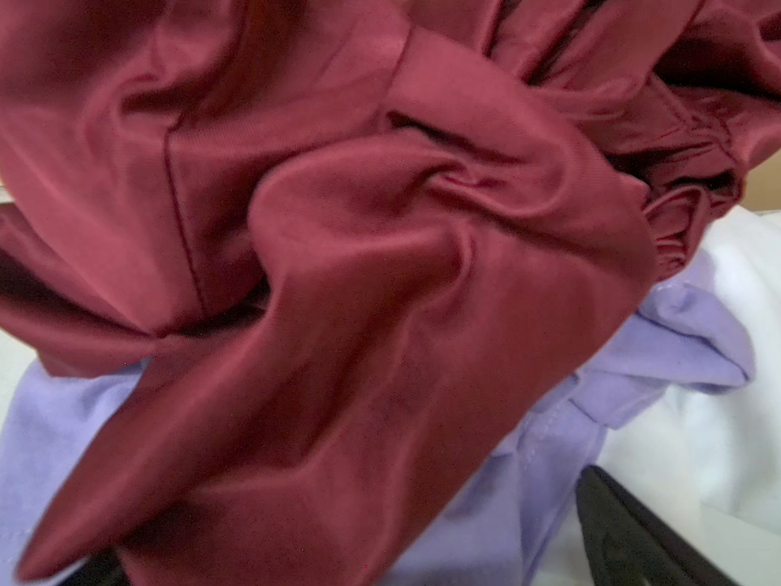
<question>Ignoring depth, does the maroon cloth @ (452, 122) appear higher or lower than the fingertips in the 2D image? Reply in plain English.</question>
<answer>The maroon cloth @ (452, 122) is higher in the 2D image.</answer>
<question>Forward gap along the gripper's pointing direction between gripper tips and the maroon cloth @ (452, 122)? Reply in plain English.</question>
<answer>The along-axis distance from the fingertips to the maroon cloth @ (452, 122) works out to 2.1 cm.</answer>
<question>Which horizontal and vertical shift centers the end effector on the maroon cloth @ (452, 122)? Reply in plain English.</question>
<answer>For a straight-on approach to the maroon cloth @ (452, 122), shift the end effector 1.4 cm to the right and 8.1 cm up.</answer>
